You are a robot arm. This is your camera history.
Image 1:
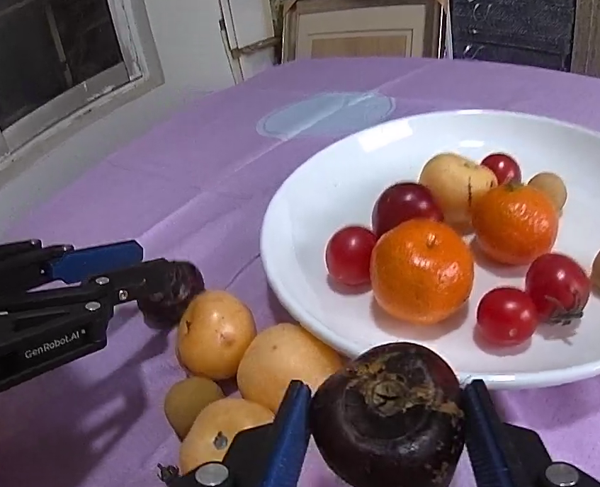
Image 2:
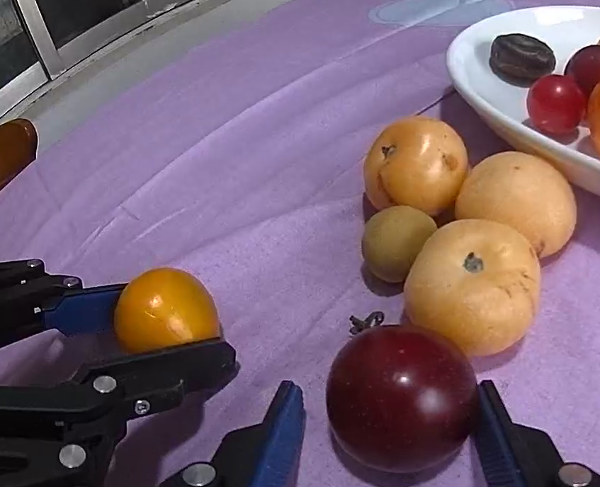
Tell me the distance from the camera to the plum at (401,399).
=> approx. 9.6 cm
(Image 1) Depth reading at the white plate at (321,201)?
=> approx. 29.4 cm
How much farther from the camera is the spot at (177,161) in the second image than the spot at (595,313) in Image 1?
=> 11.1 cm
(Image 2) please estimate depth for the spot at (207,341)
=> approx. 13.9 cm
